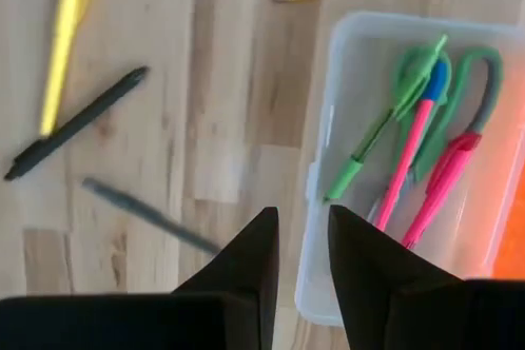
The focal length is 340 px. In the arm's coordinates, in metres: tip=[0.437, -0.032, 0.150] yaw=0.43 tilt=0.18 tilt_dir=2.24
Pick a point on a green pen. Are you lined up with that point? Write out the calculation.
Green pen: pixel (366, 152)
Going straight down, the gripper lands at: (291, 149)
Offset right in the picture ~ 0.052 m
Offset up in the picture ~ 0.001 m
Picture right, in the arm's axes = (cos(yaw), sin(yaw)) = (cos(0.43), sin(0.43)) = (0.909, 0.417)
Picture up, in the arm's axes = (-sin(yaw), cos(yaw)) = (-0.417, 0.909)
Move = offset right * picture right + offset up * picture up = 0.052 * (0.909, 0.417) + 0.001 * (-0.417, 0.909) = (0.047, 0.023) m
New position = tip + move = (0.437, -0.032) + (0.047, 0.023) = (0.484, -0.009) m
Distance to move = sqrt(0.047**2 + 0.023**2) = 0.052 m
Lined up (within 0.02 m)? 0.052 >= 0.02, so no
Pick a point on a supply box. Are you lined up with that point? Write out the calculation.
Supply box: pixel (339, 86)
Going straight down, the gripper lands at: (291, 149)
Offset right in the picture ~ 0.033 m
Offset up in the picture ~ 0.046 m
Picture right, in the arm's axes = (cos(yaw), sin(yaw)) = (cos(0.43), sin(0.43)) = (0.909, 0.417)
Picture up, in the arm's axes = (-sin(yaw), cos(yaw)) = (-0.417, 0.909)
Move = offset right * picture right + offset up * picture up = 0.033 * (0.909, 0.417) + 0.046 * (-0.417, 0.909) = (0.011, 0.056) m
New position = tip + move = (0.437, -0.032) + (0.011, 0.056) = (0.448, 0.024) m
Distance to move = sqrt(0.011**2 + 0.056**2) = 0.057 m
Lined up (within 0.02 m)? 0.057 >= 0.02, so no
